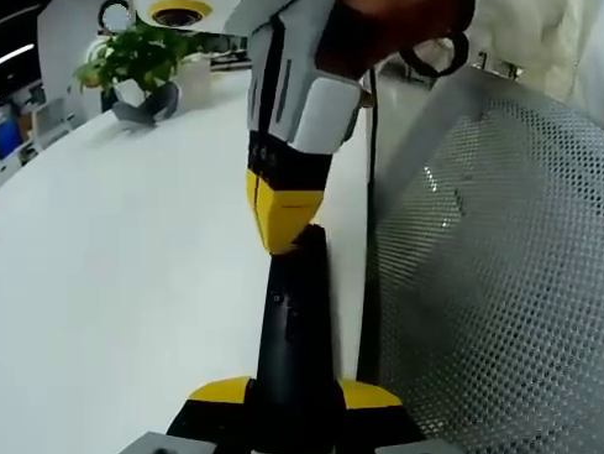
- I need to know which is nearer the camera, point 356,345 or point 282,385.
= point 282,385
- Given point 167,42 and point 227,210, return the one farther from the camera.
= point 167,42
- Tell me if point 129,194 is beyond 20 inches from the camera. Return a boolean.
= false
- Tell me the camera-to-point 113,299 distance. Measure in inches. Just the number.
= 6.0
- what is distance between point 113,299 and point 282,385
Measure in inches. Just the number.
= 5.8
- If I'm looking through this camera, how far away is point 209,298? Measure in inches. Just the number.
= 6.2
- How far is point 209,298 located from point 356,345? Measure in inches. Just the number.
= 3.8
